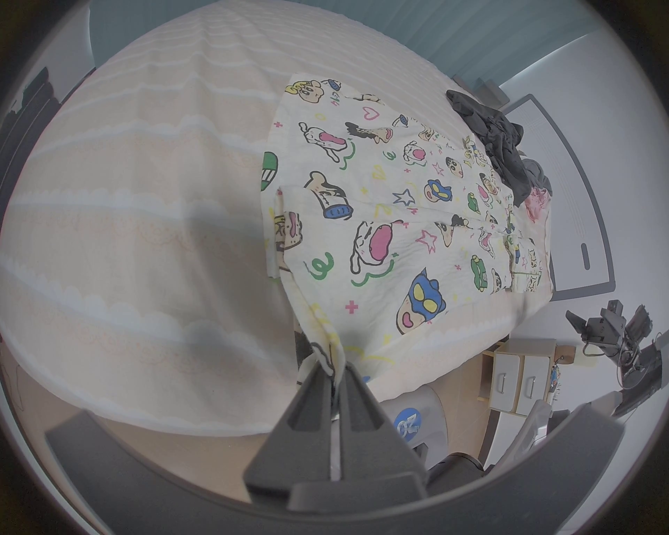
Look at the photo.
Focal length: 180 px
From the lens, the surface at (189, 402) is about 82 mm away.
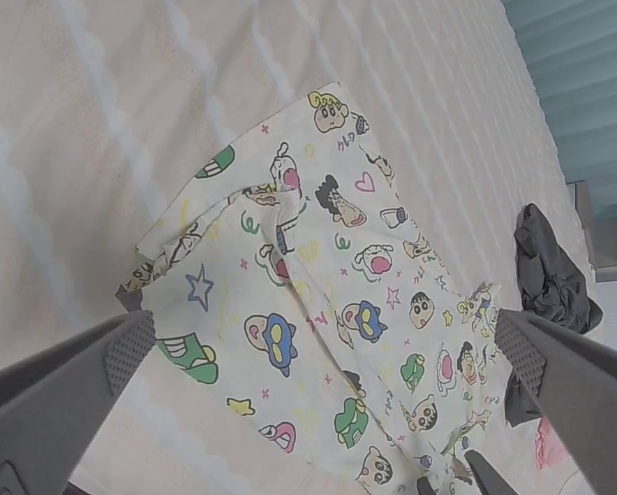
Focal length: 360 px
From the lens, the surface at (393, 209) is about 390 mm away.
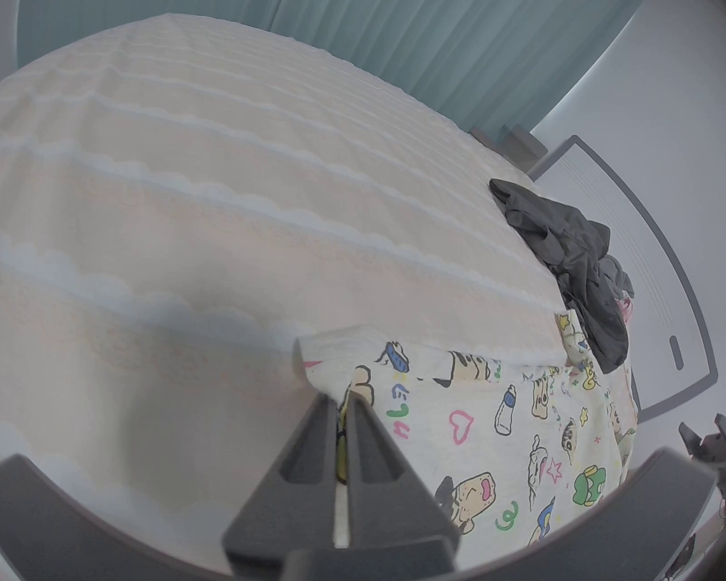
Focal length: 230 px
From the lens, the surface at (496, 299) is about 223 mm away.
